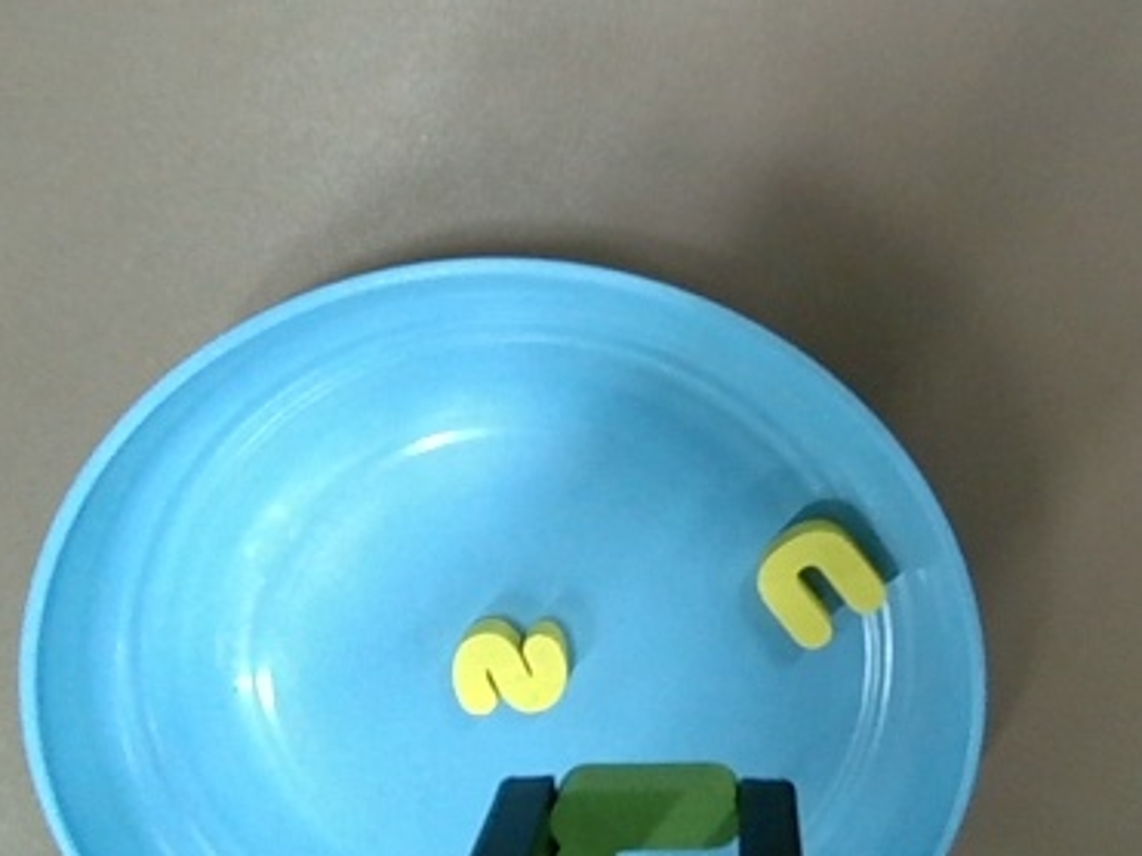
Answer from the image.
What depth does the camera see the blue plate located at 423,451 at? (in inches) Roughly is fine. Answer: 10 inches, roughly.
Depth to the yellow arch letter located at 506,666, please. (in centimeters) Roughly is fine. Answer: Its depth is about 25 centimeters.
